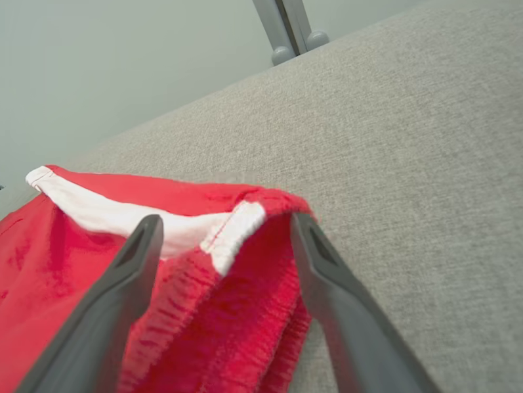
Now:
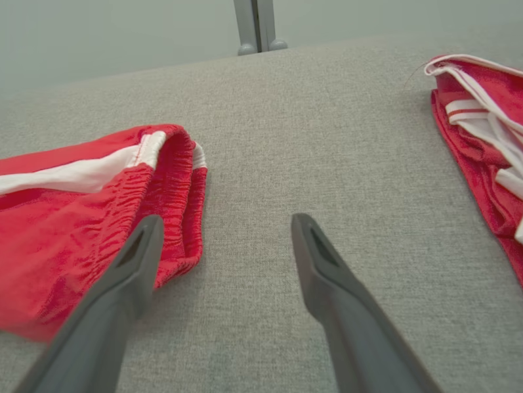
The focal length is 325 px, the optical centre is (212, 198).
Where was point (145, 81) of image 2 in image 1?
[162, 130]
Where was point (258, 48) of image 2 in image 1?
[295, 50]
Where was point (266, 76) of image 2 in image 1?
[310, 90]
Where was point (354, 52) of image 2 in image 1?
[432, 22]
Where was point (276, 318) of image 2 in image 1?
out of view
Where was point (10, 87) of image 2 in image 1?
[57, 152]
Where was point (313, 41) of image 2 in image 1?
[359, 20]
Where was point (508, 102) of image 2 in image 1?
out of view
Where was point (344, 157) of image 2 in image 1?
[483, 216]
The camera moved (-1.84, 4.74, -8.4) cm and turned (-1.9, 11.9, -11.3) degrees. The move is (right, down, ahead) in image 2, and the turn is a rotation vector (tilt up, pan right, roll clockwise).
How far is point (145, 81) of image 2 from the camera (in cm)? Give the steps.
Same point in image 1: (162, 130)
Lens distortion: small
Without the rotation = (162, 130) rotated by (1.9, -11.9, 11.3) degrees = (106, 99)
Shift in x = 106 − 145 = -39 px
Pixels from centre = 106 − 212 = -106 px
Depth = (focal length × move right − pixels from centre × move ahead) / shift = (325 × (-1.84) − (-106) × (-8.4)) / (-39) = (-598 − 890.4) / (-39) = -1488.4 / (-39) = 38.2 cm
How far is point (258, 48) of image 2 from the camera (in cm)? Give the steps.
Same point in image 1: (295, 50)
Lens distortion: small
Without the rotation = (295, 50) rotated by (1.9, -11.9, 11.3) degrees = (254, 55)
Shift in y = 55 − 48 = 7 px, too small to triangulate
Depth by eye ≈ 74.3 cm
